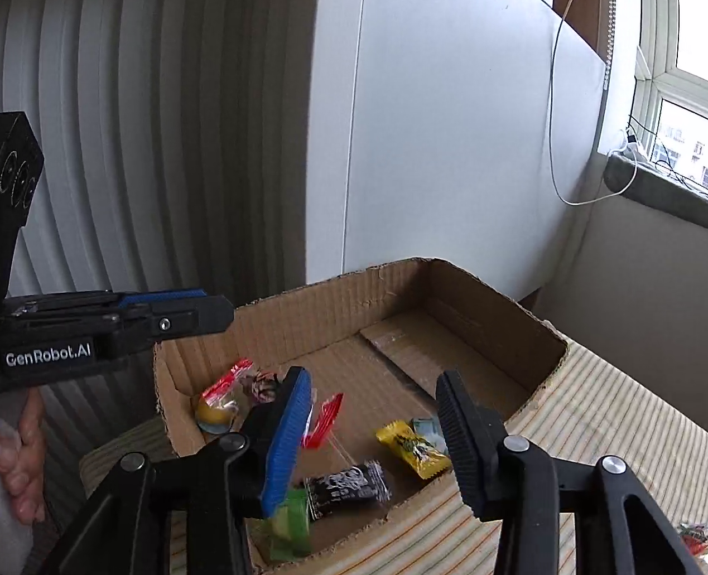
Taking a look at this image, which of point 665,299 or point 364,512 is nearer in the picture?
point 364,512

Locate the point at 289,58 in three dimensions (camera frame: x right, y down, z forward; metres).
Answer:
(-0.047, -0.159, 0.198)

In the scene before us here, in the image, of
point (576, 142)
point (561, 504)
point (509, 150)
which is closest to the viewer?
point (561, 504)

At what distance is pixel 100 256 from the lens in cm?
27.6

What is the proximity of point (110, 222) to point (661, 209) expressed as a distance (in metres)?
0.87

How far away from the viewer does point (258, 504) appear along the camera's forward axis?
0.212 ft

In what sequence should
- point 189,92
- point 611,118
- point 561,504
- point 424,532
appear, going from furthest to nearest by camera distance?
point 611,118 → point 189,92 → point 424,532 → point 561,504

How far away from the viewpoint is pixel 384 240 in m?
0.31

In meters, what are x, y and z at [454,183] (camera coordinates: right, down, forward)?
(0.105, -0.109, 0.338)

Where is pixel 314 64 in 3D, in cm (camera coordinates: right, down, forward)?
(-2.6, -13.9, 18.2)

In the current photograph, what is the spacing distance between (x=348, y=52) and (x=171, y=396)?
0.829ft

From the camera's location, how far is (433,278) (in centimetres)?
33.1

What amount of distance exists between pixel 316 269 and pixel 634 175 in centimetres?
66.3

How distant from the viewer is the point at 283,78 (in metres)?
0.21

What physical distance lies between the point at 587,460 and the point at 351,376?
0.681 feet

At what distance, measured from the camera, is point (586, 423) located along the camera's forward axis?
229 millimetres

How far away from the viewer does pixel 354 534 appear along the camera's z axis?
0.375ft

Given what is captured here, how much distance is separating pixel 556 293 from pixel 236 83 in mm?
781

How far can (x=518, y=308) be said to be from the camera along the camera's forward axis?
0.850 ft

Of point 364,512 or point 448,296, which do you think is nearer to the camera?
point 364,512

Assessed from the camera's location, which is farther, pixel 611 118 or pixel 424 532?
pixel 611 118

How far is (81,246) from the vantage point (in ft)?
0.85

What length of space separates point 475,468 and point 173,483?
75 millimetres
